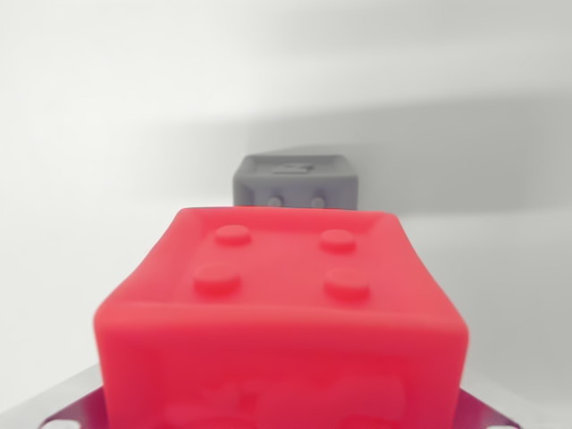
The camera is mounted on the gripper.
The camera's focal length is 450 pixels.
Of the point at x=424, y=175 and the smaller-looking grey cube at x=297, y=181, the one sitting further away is the point at x=424, y=175.
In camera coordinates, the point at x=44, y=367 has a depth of 28.4cm.
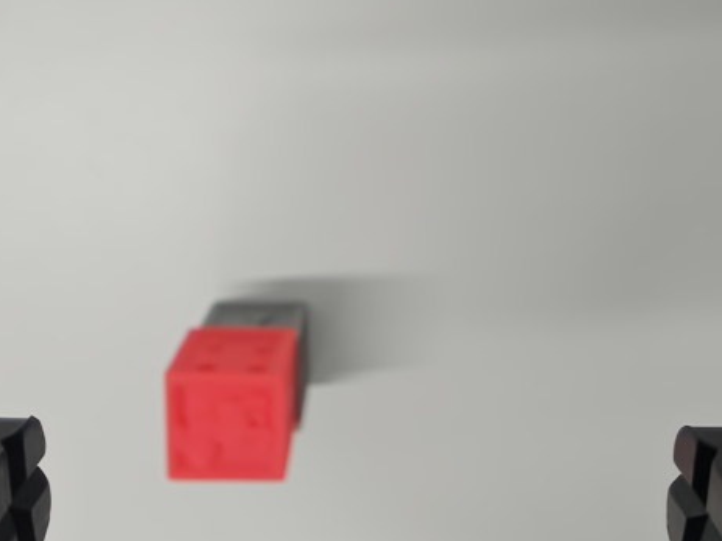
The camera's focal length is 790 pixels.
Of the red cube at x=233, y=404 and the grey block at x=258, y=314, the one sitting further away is the grey block.
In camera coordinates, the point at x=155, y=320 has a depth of 46.2cm.
